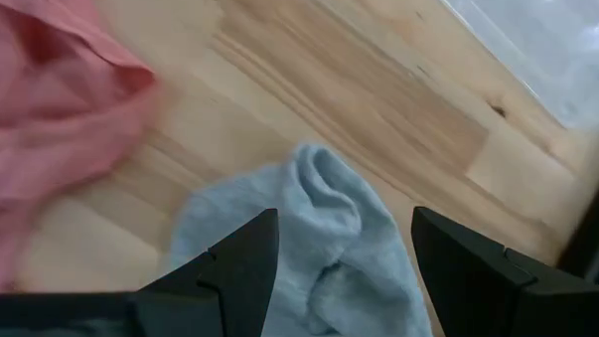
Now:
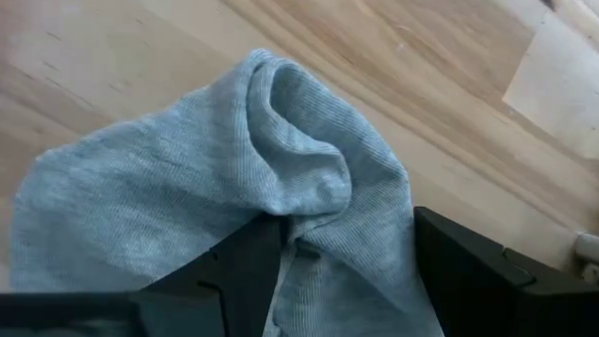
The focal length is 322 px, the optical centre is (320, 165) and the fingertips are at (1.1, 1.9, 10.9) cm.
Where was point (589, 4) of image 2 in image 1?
[530, 115]
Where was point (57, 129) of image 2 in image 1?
[189, 174]
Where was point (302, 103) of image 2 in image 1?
[331, 173]
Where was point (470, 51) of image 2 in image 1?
[446, 144]
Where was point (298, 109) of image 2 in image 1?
[329, 176]
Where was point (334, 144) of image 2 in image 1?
[352, 200]
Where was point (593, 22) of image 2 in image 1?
[533, 126]
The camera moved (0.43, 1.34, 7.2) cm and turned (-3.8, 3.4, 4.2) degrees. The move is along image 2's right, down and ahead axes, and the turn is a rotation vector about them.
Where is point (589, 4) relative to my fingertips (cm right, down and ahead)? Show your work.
In image 1: (530, 115)
Lens distortion: small
Without the rotation = (530, 115) rotated by (3.8, -3.4, -4.2) degrees = (502, 81)
Disparity in x = 502 − 589 = -87 px
Pixels from centre = 502 − 320 = 182 px
Depth = (focal length × move right − pixels from centre × move ahead) / disparity = (322 × 0.43 − 182 × 7.2) / (-87) = (138.46 − 1310.4) / (-87) = -1171.94 / (-87) = 13.5 cm
Right of the camera = (x − centre x) × depth / focal length = (589 − 320) × 13.5 / 322 = 11.3 cm
Down from the camera = (y − centre y) × depth / focal length = (4 − 165) × 13.5 / 322 = -6.8 cm
From the fingertips = (right, down, depth) − fingertips = (11.3, -6.8, 13.5) − (1.1, 1.9, 10.9) = (10.2, -8.7, 2.6) cm
If I closed now, would that point be between the fingertips? no
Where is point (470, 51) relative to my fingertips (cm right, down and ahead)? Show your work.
In image 1: (446, 144)
Lens distortion: small
Without the rotation = (446, 144) rotated by (3.8, -3.4, -4.2) degrees = (423, 115)
Disparity in y = 115 − 51 = 64 px
Pixels from centre = 115 − 165 = -50 px
Depth = (focal length × move down − pixels from centre × move ahead) / disparity = (322 × 1.34 − (-50) × 7.2) / 64 = (431.48 − (-360)) / 64 = 791.48 / 64 = 12.4 cm
Right of the camera = (x − centre x) × depth / focal length = (470 − 320) × 12.4 / 322 = 5.8 cm
Down from the camera = (y − centre y) × depth / focal length = (51 − 165) × 12.4 / 322 = -4.4 cm
From the fingertips = (right, down, depth) − fingertips = (5.8, -4.4, 12.4) − (1.1, 1.9, 10.9) = (4.7, -6.3, 1.5) cm
If I closed now, would that point be between the fingertips? no
